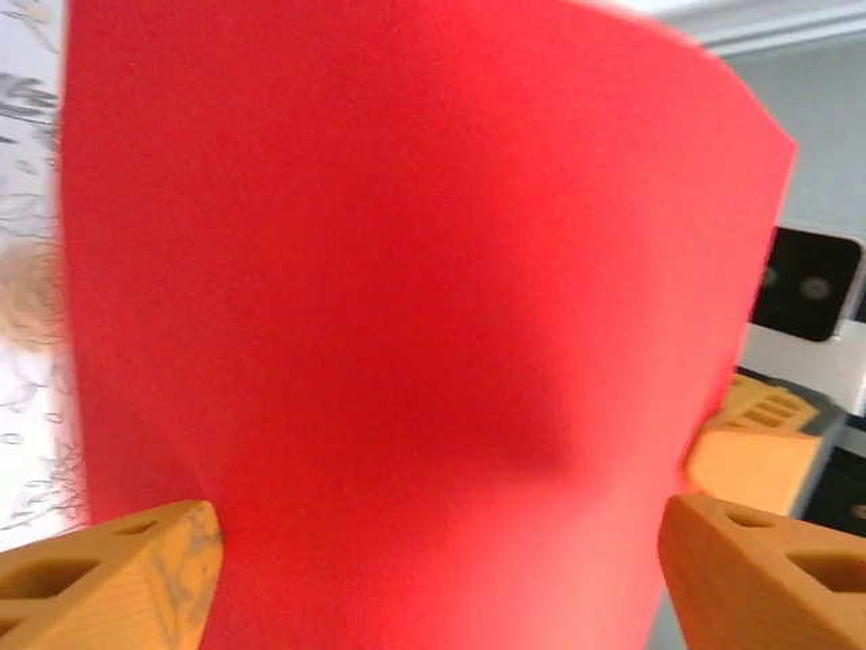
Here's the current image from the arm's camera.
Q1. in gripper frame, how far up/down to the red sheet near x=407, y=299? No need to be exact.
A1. 4 cm up

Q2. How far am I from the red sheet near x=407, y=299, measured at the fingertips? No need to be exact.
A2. 4 cm

